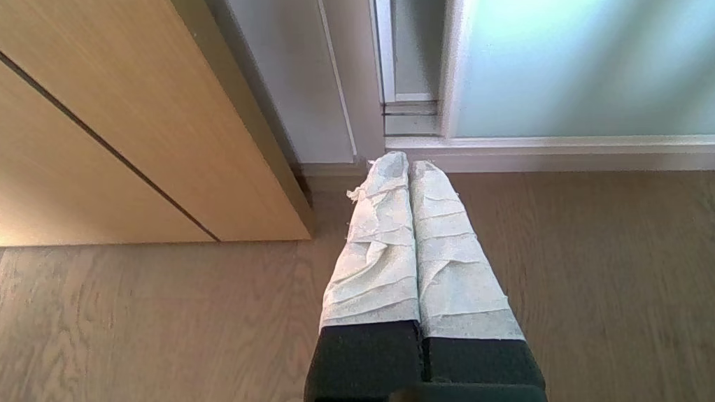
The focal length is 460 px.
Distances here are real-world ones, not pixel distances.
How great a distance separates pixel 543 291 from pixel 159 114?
576 millimetres

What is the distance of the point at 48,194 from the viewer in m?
0.566

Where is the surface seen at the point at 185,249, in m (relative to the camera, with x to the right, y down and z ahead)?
(-0.281, 0.078, 0.749)

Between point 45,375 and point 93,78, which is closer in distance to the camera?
point 93,78

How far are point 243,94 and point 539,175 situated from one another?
54.0 cm

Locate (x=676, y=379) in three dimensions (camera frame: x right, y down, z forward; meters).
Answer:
(0.435, 0.243, 0.627)

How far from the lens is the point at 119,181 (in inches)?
20.86

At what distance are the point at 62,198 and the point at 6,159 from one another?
0.341 ft

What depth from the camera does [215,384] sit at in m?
0.653

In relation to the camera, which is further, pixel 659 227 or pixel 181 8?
pixel 659 227

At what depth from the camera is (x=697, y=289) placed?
67.2cm

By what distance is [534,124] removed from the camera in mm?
685

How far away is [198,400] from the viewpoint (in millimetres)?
645

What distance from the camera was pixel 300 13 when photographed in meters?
0.445

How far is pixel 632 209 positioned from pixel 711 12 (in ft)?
1.115

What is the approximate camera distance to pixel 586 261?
702mm

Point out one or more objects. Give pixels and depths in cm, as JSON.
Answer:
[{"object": "light wooden cabinet", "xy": [52, 108], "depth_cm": 39.9}]
